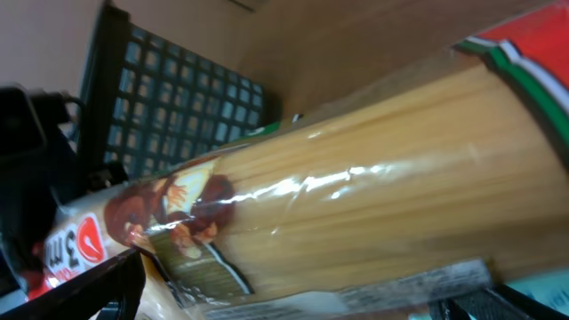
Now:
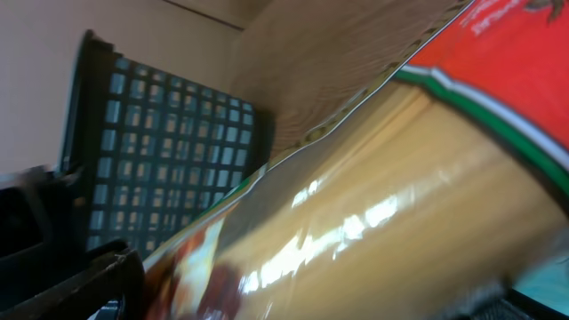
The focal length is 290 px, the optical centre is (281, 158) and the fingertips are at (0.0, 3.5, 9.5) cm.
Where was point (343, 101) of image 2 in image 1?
[357, 90]
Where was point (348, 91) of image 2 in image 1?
[362, 81]
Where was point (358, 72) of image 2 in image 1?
[377, 63]
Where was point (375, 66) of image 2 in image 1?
[397, 57]
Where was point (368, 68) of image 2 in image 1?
[388, 60]
